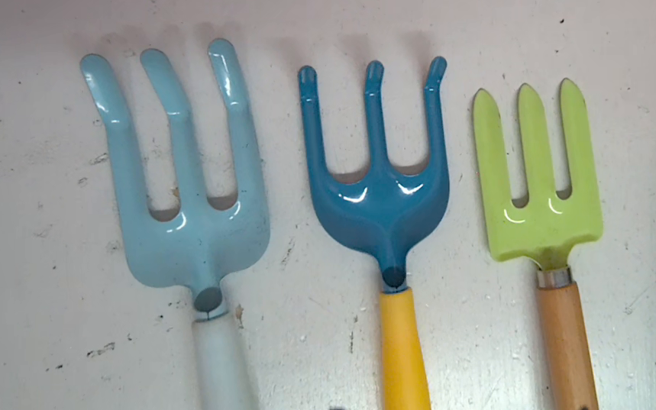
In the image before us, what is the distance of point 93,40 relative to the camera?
264 millimetres

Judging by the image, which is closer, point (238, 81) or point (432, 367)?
point (238, 81)

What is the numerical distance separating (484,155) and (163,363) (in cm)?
18.4

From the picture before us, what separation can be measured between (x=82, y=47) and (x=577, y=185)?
0.26 m

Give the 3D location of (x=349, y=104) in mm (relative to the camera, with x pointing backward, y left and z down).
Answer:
(-268, -13, -50)

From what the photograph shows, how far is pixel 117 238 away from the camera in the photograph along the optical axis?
0.892 ft

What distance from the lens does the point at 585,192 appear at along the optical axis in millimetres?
270

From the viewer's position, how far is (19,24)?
0.26 m

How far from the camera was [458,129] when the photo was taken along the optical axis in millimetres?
270

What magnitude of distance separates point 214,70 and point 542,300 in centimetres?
20.0

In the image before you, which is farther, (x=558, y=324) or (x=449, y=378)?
(x=449, y=378)

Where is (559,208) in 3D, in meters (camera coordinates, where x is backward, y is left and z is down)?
(-0.269, -0.130, 0.002)

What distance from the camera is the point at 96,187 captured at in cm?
27.0

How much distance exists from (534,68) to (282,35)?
137mm

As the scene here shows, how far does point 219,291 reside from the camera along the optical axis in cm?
26.3

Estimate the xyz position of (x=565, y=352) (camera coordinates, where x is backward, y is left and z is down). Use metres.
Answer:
(-0.259, -0.126, 0.074)

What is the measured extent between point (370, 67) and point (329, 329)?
0.13 m

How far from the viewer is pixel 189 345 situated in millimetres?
277

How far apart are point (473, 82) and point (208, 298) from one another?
16.5 centimetres

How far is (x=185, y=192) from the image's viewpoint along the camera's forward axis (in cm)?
26.4
